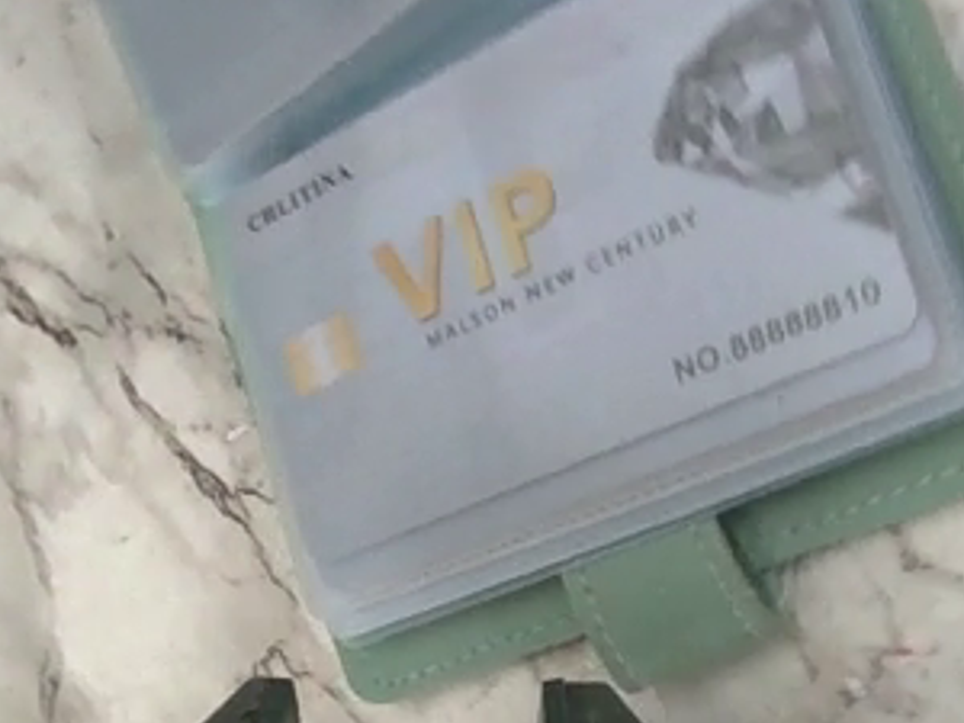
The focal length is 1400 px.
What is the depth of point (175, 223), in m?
0.212
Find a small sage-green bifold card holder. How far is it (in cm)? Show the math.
Position in the image: (650, 339)
Edge pixels: (231, 329), (937, 44)
Size in the image = √((937 - 231)² + (329 - 44)²) = 761 px
True size ≈ 9.9 cm
Depth = focal length × true size / size in the image = 1400 × 9.9 / 761 = 18.2 cm
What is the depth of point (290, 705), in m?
0.141
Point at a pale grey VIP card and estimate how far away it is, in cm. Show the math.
Position in the image: (563, 265)
Edge pixels: (472, 57), (647, 495)
Size in the image = √((647 - 472)² + (495 - 57)²) = 472 px
True size ≈ 6.0 cm
Depth = focal length × true size / size in the image = 1400 × 6.0 / 472 = 17.8 cm
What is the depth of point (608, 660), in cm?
17.6
